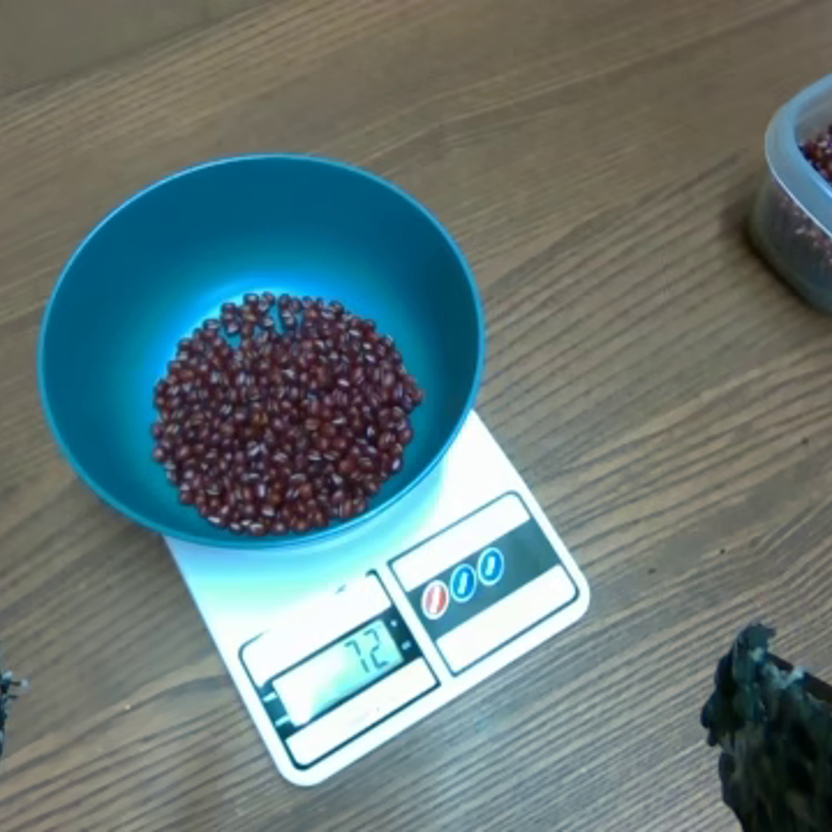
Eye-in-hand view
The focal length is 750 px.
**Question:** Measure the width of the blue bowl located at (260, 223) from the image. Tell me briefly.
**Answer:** Roughly 6.5 in.

